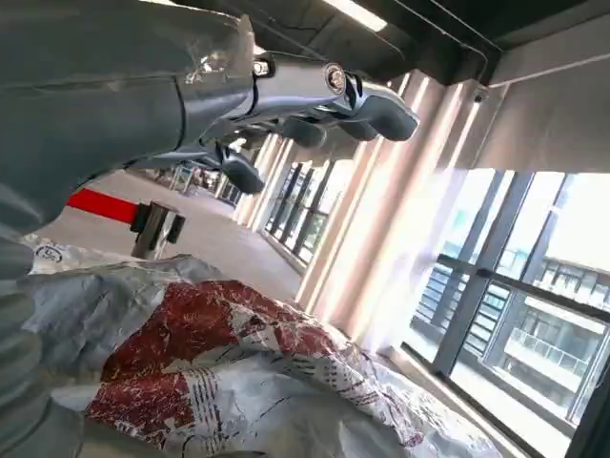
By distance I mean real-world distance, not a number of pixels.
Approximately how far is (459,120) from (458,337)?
1647mm

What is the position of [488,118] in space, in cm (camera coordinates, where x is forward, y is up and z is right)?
(313.7, 85.7, 142.7)

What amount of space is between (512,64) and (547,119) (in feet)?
1.896

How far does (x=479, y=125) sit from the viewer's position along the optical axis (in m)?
3.139

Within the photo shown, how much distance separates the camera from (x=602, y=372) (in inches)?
77.74

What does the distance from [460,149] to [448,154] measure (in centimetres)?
9.8

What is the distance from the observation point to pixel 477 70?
3.116 m

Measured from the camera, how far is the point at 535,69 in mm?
2733

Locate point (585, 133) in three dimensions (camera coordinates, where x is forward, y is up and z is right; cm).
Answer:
(237.2, 56.9, 166.8)

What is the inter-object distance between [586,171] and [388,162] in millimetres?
1398

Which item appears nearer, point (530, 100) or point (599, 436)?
point (599, 436)

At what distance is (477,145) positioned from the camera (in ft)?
10.388

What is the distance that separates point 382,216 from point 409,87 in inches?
41.57

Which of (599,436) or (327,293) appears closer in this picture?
(599,436)

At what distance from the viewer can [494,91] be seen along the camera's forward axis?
3.092m

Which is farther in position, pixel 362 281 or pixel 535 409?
pixel 362 281

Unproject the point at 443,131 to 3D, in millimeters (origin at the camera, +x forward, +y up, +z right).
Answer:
(3157, 761, 1081)

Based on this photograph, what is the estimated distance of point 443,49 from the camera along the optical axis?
3230 millimetres

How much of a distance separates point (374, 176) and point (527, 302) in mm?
1439

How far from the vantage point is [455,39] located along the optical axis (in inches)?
123.37

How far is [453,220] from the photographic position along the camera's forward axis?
3.289 metres
